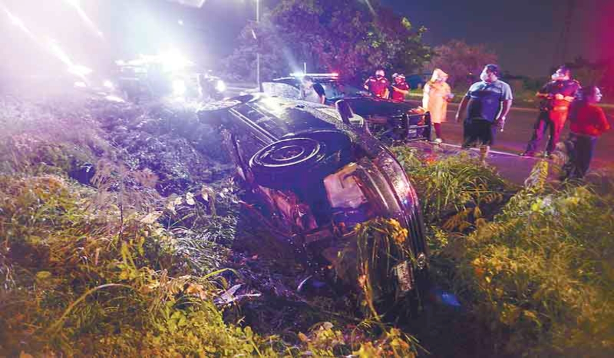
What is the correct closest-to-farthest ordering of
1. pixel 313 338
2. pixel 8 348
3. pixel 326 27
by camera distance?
1. pixel 8 348
2. pixel 313 338
3. pixel 326 27

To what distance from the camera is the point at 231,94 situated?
562 inches

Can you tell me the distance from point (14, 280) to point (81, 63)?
2807cm

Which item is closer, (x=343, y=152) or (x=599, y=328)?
(x=599, y=328)

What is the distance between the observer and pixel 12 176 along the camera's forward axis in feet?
12.1

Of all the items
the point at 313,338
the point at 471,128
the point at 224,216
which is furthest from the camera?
the point at 471,128

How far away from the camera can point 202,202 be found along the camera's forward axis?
14.5ft

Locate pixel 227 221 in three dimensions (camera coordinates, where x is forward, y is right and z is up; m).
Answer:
(4.19, -0.91, -0.49)

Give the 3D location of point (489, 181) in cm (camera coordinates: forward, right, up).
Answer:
(435, 216, -3)

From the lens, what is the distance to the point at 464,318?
10.1 feet

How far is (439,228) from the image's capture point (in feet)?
13.1

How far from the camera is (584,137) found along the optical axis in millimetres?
4844

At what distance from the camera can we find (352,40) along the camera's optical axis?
1598 centimetres

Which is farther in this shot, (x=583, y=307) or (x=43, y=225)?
(x=43, y=225)

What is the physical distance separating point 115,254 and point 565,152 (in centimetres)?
563

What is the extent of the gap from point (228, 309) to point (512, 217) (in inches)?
104

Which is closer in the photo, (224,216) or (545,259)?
(545,259)

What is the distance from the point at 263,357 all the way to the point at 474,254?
74.1 inches

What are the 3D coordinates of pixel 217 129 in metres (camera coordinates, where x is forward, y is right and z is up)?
(5.51, -1.34, 0.74)

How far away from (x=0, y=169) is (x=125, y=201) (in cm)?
146

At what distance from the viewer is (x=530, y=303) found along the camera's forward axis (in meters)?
2.54

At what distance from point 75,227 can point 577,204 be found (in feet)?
13.5

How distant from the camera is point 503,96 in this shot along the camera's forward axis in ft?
17.9
